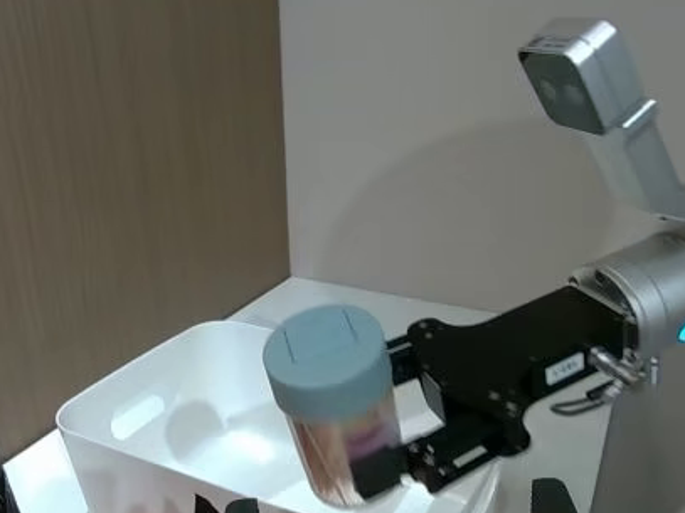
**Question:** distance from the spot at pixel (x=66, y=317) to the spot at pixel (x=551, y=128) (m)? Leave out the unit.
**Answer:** 0.553

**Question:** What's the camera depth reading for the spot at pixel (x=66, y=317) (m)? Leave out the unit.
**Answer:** 0.645

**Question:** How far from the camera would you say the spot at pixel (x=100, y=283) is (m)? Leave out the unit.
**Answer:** 0.679

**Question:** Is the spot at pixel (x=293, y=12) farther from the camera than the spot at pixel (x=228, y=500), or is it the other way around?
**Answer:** spot at pixel (x=293, y=12)

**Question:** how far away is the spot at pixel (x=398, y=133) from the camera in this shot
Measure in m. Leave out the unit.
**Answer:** 0.845

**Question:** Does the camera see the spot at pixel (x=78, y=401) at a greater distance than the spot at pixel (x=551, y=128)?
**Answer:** no

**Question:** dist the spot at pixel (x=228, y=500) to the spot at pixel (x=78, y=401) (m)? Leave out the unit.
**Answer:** 0.161

